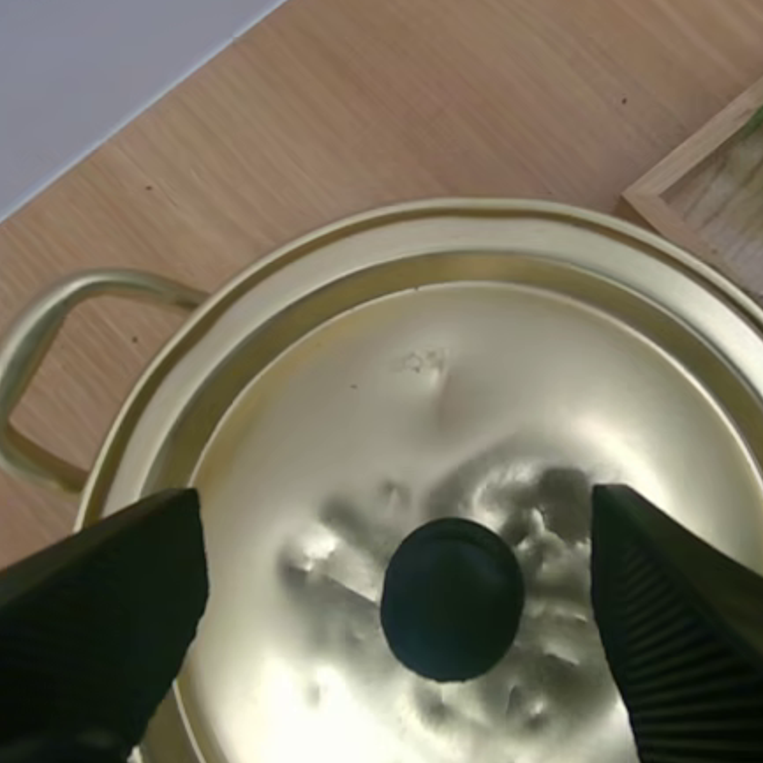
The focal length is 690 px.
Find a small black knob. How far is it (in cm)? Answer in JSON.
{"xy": [451, 603], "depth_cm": 11.4}
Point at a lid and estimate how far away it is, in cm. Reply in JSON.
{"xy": [467, 360], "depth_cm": 15.3}
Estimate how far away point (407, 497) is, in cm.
14.4
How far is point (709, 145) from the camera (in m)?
0.21
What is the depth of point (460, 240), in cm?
15.4
